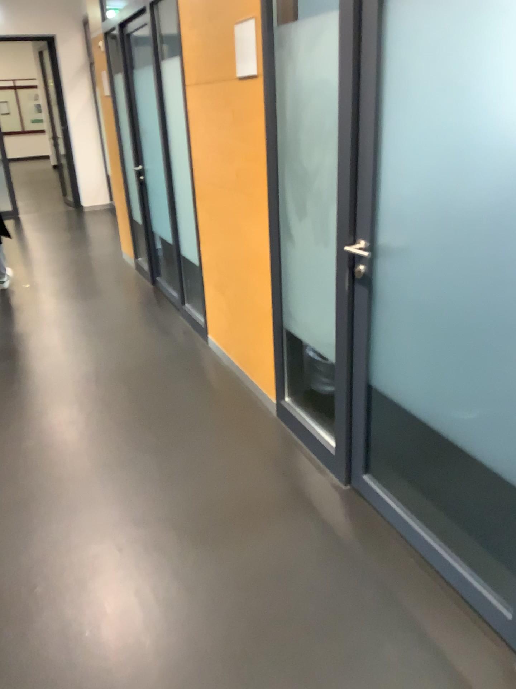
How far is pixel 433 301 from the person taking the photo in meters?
1.68

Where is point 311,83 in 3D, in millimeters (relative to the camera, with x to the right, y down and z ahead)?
(194, -896, 2008)

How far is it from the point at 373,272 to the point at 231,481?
1077 millimetres

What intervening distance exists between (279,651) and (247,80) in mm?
2200

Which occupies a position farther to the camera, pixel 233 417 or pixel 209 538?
pixel 233 417

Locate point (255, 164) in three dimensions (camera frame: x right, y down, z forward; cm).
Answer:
(-1, -79, 260)

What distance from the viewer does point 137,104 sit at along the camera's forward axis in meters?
4.58

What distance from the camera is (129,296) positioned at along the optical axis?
4789 millimetres

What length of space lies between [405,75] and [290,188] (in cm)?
81

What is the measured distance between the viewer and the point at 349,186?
1.88 meters

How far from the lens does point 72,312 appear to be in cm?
449

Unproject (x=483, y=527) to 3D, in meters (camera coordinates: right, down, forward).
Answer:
(0.83, 0.69, 2.07)

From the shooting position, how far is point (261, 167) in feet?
8.25

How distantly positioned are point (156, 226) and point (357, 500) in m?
3.21

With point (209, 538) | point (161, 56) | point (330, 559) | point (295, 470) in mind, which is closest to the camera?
point (330, 559)

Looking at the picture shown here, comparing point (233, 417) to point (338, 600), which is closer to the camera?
point (338, 600)

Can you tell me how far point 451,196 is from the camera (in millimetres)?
1517

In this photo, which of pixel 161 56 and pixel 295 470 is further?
pixel 161 56

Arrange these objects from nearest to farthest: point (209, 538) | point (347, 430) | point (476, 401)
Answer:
point (476, 401), point (209, 538), point (347, 430)

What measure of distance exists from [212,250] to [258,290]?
2.17ft

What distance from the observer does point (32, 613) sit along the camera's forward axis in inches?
71.6

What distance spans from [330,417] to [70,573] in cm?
123

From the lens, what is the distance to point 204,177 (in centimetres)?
314
